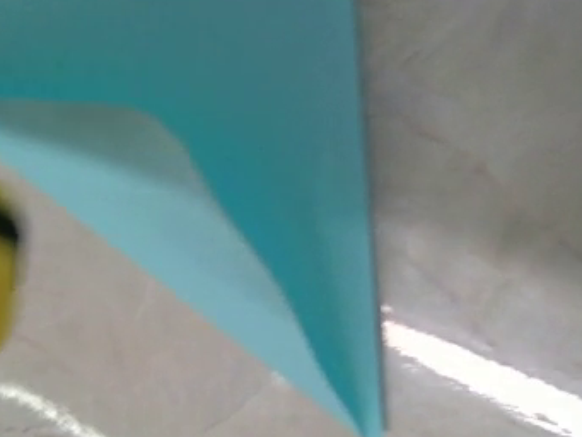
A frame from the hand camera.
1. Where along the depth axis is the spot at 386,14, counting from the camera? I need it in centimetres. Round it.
Maybe 13 cm.
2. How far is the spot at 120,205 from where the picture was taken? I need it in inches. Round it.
The spot at 120,205 sits about 7 in away.
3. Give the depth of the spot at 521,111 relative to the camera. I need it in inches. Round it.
The depth is 5 in.
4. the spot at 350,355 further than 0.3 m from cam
no
